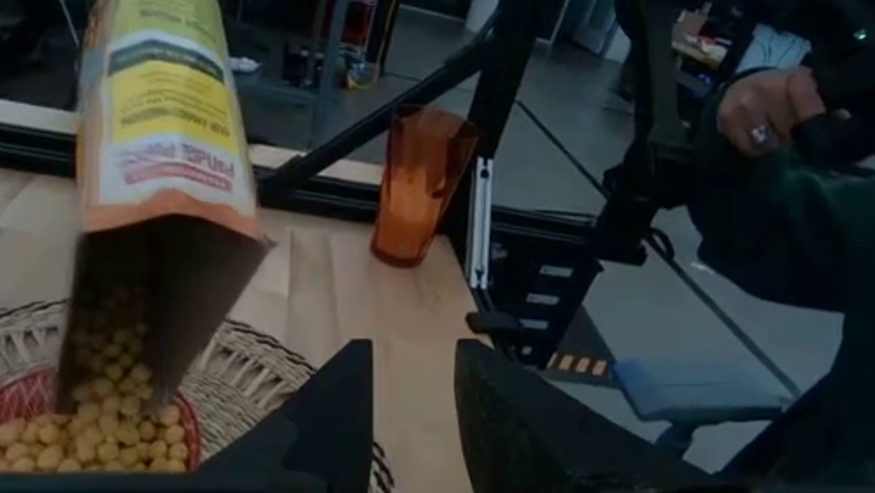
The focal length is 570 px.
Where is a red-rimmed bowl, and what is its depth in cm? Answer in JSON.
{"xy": [20, 399], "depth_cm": 29.6}
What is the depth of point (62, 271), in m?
0.488
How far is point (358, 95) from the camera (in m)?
3.569
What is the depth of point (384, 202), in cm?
60.8
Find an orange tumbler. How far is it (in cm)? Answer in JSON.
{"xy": [432, 137], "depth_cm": 56.1}
